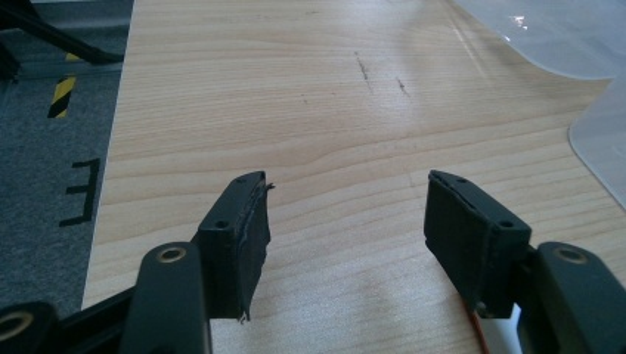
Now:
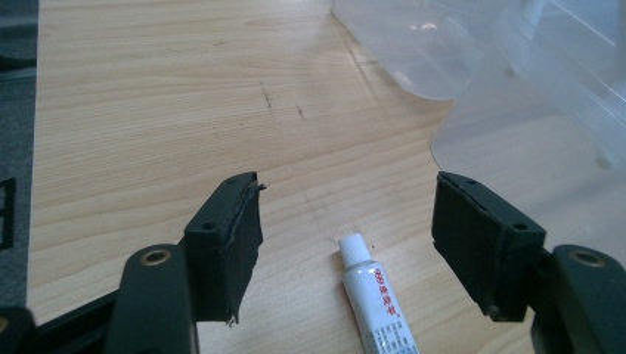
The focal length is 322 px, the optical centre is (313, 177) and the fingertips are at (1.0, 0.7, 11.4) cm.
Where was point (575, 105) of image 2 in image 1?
out of view
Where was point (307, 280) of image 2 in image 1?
[414, 284]
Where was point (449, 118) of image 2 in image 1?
[593, 107]
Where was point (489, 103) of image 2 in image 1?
out of view
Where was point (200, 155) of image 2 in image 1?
[286, 122]
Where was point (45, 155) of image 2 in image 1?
[125, 109]
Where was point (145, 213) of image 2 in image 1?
[222, 178]
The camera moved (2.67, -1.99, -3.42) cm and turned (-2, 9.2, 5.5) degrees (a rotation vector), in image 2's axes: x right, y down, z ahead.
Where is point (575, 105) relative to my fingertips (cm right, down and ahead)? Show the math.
In image 1: out of view, so can't triangulate
Depth ≈ 15.3 cm
Right of the camera ≈ 12.6 cm
Down from the camera ≈ -3.5 cm
Offset = (right, down, depth) - fingertips = (12.6, -3.5, 15.3) - (1.0, 0.7, 11.4) = (11.6, -4.2, 3.9) cm
Is that point where the fingertips would close? no
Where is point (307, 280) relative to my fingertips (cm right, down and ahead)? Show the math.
In image 1: (414, 284)
Lens distortion: small
With the camera's turn undone = (414, 284) rotated by (2, -9.2, -5.5) degrees = (367, 261)
Parallax in x = 367 - 307 = 60 px
Pixels from centre = 367 - 313 = 54 px
Depth = (focal length × move right - pixels from centre × move ahead) / parallax = (322 × 2.67 - 54 × (-3.42)) / 60 = (859.74 - (-184.68)) / 60 = 1044.42 / 60 = 17.4 cm
Right of the camera = (x - centre x) × depth / focal length = (307 - 313) × 17.4 / 322 = -0.3 cm
Down from the camera = (y - centre y) × depth / focal length = (280 - 177) × 17.4 / 322 = 5.6 cm
Offset = (right, down, depth) - fingertips = (-0.3, 5.6, 17.4) - (1.0, 0.7, 11.4) = (-1.3, 4.9, 6.0) cm
Is that point where the fingertips would close? no
